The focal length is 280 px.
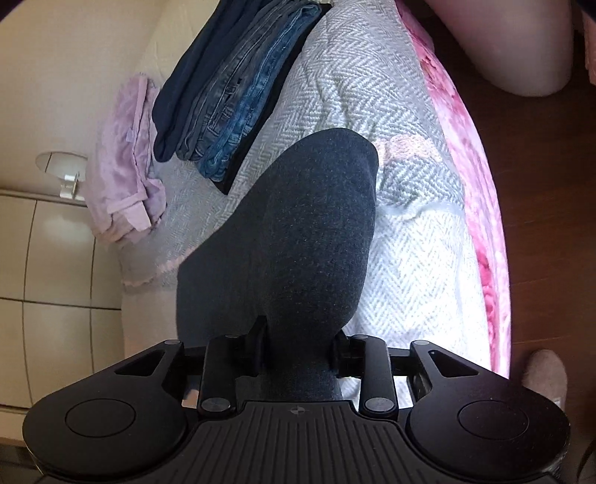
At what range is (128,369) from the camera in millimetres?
68

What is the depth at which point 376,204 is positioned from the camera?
213mm

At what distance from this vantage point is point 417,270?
0.199 meters

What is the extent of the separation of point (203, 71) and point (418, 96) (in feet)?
0.888

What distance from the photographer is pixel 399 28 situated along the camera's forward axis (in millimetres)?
283

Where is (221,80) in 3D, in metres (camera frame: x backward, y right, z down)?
(-0.306, -0.106, -0.235)

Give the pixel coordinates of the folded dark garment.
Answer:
(306, 231)

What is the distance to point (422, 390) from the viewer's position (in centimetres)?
6.9

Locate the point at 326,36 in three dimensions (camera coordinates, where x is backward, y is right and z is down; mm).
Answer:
(-249, 29, -257)

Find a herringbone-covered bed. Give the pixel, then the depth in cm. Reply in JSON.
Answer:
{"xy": [421, 238], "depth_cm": 20.1}

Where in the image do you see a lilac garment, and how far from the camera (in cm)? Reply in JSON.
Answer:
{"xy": [123, 164], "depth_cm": 62.2}

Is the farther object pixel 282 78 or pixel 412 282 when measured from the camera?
pixel 282 78

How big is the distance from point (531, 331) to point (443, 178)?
54.5 cm

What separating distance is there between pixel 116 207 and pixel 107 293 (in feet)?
4.674

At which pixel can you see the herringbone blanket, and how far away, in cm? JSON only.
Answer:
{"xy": [410, 261], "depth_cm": 20.1}

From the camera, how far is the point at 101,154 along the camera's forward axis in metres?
0.628

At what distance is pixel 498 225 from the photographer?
389mm

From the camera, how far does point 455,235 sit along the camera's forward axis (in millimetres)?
214

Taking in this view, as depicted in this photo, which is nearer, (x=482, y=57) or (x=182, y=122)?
(x=182, y=122)

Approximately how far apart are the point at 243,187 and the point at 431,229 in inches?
10.03

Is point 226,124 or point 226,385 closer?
point 226,385
